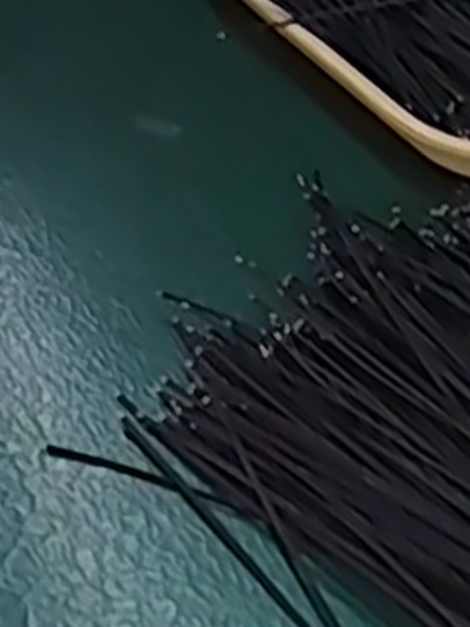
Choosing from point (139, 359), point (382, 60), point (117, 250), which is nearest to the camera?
point (139, 359)

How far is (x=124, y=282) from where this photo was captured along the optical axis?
37.4 cm

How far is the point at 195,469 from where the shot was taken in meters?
0.32

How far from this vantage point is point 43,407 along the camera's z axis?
1.106 feet

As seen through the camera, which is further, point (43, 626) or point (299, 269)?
point (299, 269)

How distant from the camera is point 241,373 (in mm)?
330

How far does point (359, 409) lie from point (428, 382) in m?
0.02

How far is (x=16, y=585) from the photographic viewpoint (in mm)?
297

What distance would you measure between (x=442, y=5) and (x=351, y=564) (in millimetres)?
225

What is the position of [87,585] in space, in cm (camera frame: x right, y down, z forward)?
(-3.5, 6.5, 29.7)

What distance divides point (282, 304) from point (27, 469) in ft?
0.27

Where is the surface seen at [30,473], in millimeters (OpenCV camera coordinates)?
(-53, 42, 323)

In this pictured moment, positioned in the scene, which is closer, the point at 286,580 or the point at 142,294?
the point at 286,580

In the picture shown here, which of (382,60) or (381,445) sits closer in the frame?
(381,445)

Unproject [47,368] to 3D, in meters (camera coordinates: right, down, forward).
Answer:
(-0.053, 0.015, 0.348)

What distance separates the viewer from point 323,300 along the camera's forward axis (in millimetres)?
348

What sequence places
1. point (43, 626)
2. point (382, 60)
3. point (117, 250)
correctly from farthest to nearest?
point (382, 60) > point (117, 250) > point (43, 626)

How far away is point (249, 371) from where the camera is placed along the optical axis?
33.0 centimetres

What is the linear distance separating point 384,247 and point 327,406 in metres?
0.06

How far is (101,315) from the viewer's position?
1.200 feet

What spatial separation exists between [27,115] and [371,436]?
1.18m

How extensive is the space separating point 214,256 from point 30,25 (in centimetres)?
101.2

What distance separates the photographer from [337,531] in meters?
0.29
